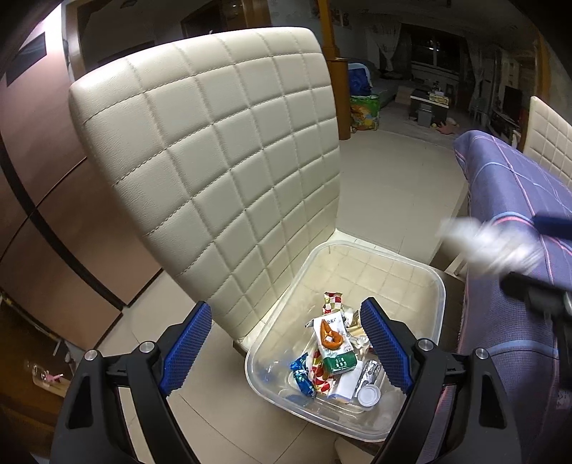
Compute the depth of the spot at pixel column 304, row 219 in camera coordinates. Roughly is fine. Write numbers in words. Answer: forty-three centimetres
Find the distance between the spot at pixel column 114, row 252 and the spot at pixel column 270, row 425. Roughly is fine. Write numbers in words. Answer: one hundred five centimetres
How far is the spot at pixel column 351, row 64 located from the spot at pixel column 271, row 311? Roughly is fine. Write numbers in words. Answer: two hundred seventy-seven centimetres
Which lies at a shorter distance from the camera: the spot at pixel column 114, row 252 or the spot at pixel column 280, row 283? Answer: the spot at pixel column 280, row 283
The spot at pixel column 405, row 262 and the spot at pixel column 270, row 425: how much farther off is the second one? Roughly is fine. Write numbers in words. Answer: twenty-nine centimetres
Which of the spot at pixel column 351, row 64 and the spot at pixel column 271, row 311 is at the greater distance from the camera? Answer: the spot at pixel column 351, row 64
Distance of the spot at pixel column 405, row 262 relative to the spot at pixel column 304, row 219? Roughly is fine. Write numbers in words. Answer: twenty-one centimetres
